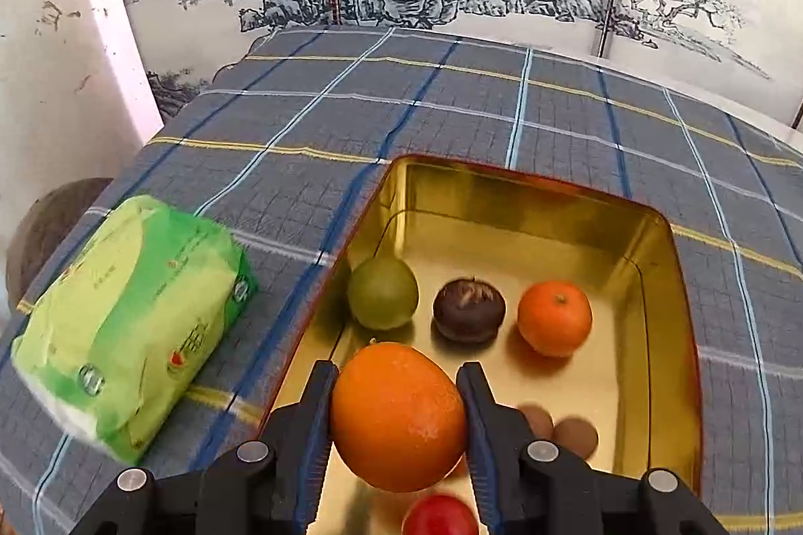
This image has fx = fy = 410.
1. Does the tangerine or the open gold tin sit farther from the camera?
Options: the tangerine | the open gold tin
the open gold tin
2. Teleop here, how wide is the green fruit so I can set the jaws?
Options: 1.8 cm | 3.6 cm | 0.9 cm
3.6 cm
3. distance from the tangerine located at (555,317) to the green tissue pack located at (134,322)?
Options: 20.2 cm | 42.6 cm
20.2 cm
